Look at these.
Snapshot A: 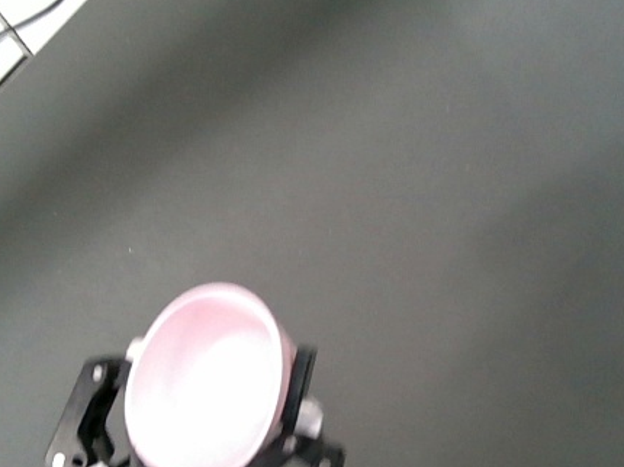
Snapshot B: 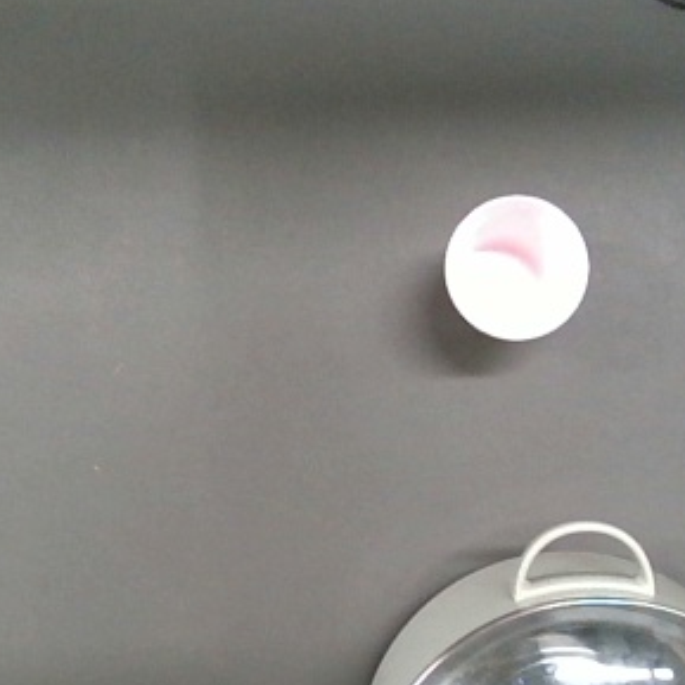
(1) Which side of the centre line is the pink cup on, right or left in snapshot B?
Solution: right
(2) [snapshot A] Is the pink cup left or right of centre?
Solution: left
